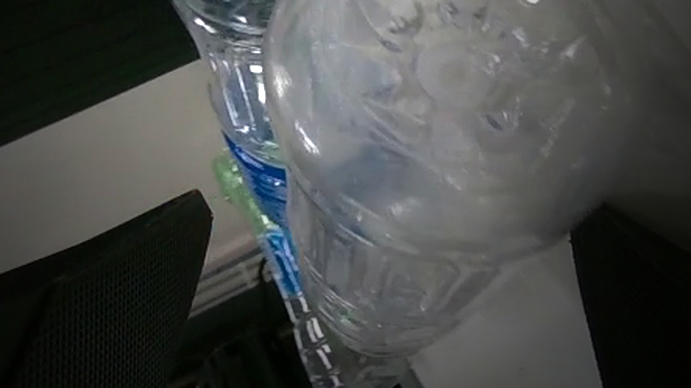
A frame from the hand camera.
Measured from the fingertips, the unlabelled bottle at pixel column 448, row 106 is 43 mm away.
